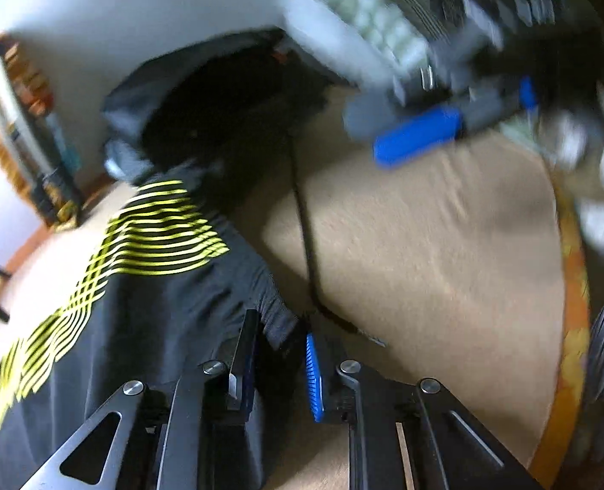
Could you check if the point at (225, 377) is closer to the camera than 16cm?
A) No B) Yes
B) Yes

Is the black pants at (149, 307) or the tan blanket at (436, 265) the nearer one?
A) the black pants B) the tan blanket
A) the black pants

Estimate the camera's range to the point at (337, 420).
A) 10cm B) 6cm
B) 6cm

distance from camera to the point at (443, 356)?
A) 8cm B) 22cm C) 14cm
C) 14cm

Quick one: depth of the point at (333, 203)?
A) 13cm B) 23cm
B) 23cm

